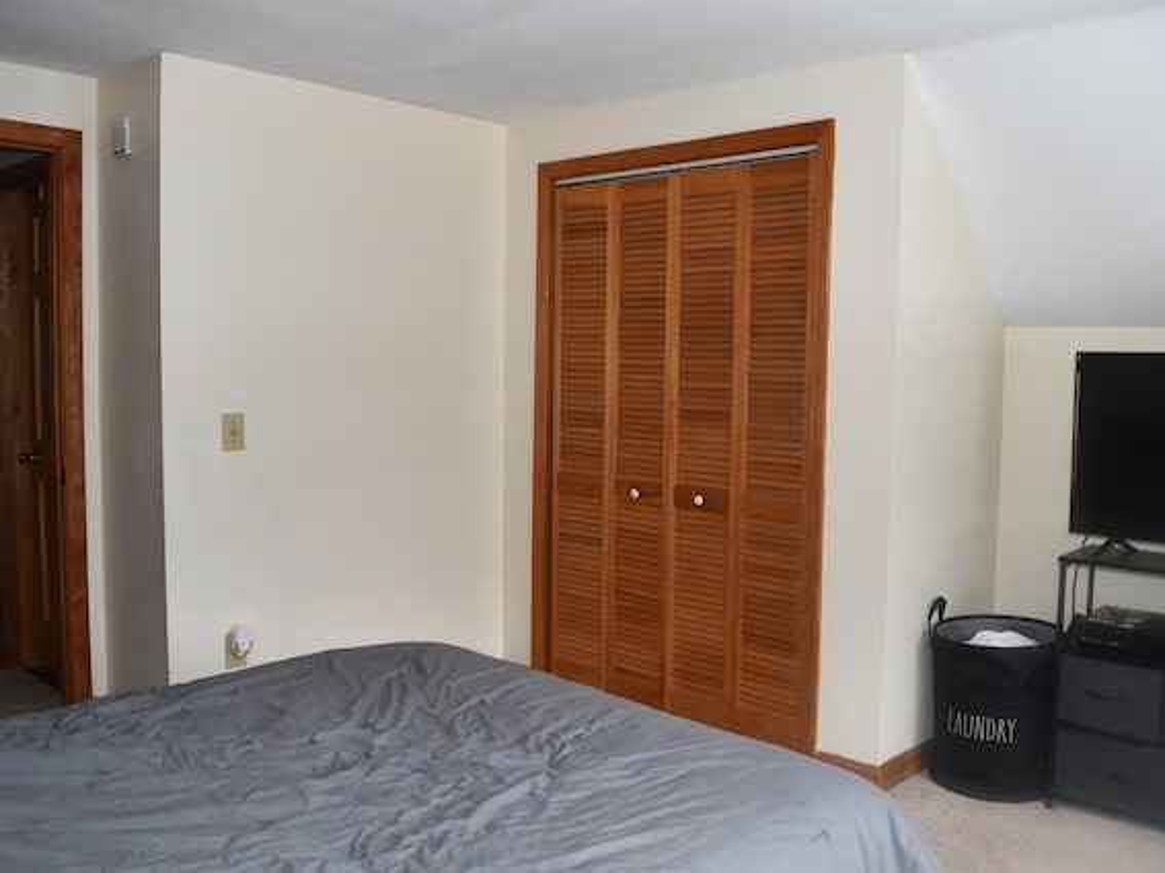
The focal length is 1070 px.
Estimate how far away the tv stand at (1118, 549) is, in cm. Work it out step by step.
Edges: (1094, 550), (1137, 549)
Physical span ≈ 13.9 cm
Span in the image = √((1137 − 1094)² + (550 − 549)²) = 43 px
Distance = focal length × physical span ÷ span in the image = 1070 × 13.9 ÷ 43 = 345.9 cm
